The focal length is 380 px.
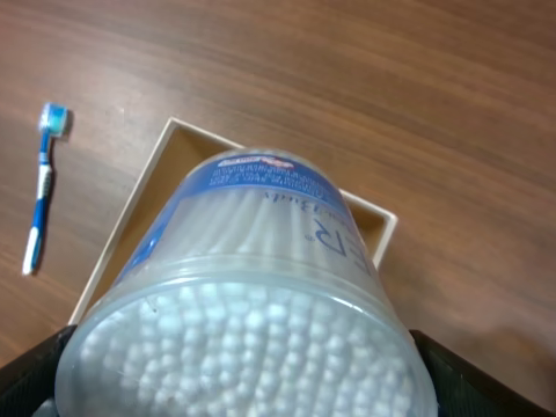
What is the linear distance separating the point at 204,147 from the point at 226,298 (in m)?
0.251

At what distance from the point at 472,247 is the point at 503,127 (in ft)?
0.403

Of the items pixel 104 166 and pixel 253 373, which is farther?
pixel 104 166

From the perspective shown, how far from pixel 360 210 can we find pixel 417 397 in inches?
8.57

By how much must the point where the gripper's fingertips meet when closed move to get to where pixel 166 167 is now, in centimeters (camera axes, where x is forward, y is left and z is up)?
(20.7, 8.4, 6.8)

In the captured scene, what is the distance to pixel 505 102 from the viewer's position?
387 millimetres

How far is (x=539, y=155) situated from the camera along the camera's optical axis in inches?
14.91

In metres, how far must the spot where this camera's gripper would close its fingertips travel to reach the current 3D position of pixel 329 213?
0.040

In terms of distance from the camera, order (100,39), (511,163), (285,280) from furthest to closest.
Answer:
(100,39) → (511,163) → (285,280)

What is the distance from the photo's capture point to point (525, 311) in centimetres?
35.9

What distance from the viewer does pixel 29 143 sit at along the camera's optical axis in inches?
15.71

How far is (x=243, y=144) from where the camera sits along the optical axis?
390mm

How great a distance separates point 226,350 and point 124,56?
0.422 metres

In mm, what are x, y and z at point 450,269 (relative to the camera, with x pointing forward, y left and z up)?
(366, -161, -57)

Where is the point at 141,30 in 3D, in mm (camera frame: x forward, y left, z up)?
(412, 154, 201)

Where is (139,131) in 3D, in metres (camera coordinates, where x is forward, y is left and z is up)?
(0.396, 0.150, 0.083)

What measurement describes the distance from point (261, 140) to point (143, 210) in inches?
5.78

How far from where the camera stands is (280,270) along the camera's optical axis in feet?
0.240

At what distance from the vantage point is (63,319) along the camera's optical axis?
37.2 centimetres

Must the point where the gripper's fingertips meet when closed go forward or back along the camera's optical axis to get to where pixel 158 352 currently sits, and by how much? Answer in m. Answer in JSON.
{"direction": "back", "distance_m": 0.021}

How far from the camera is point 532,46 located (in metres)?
0.394

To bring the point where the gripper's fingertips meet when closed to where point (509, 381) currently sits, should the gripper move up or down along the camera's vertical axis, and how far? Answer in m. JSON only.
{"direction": "down", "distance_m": 0.121}

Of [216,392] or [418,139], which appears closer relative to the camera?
[216,392]

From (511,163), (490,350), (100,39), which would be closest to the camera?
(490,350)

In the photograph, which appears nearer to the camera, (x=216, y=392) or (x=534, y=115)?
(x=216, y=392)

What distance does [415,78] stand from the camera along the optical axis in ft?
1.292

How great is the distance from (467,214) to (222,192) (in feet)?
1.105
